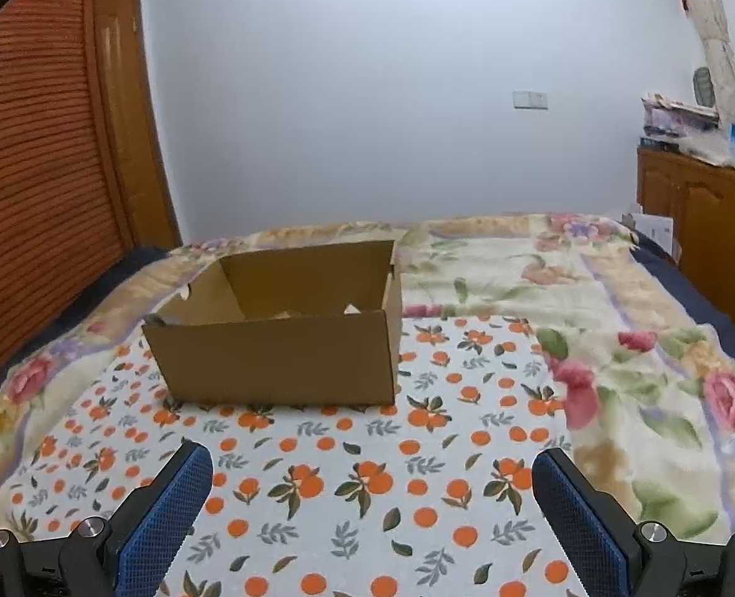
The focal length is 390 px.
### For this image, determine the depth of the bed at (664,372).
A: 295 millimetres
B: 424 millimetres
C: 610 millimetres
B

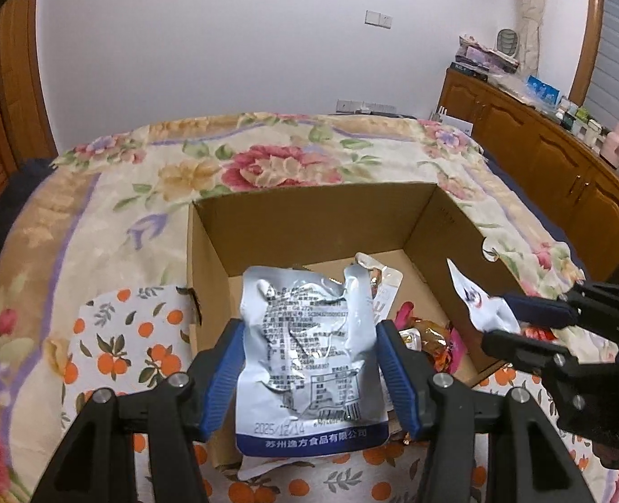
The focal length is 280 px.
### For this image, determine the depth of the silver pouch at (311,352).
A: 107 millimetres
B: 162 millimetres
A

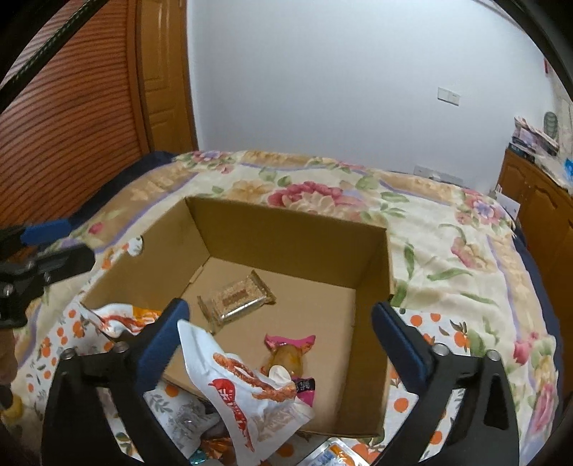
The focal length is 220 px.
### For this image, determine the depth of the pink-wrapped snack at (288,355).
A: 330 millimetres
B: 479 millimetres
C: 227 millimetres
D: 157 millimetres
C

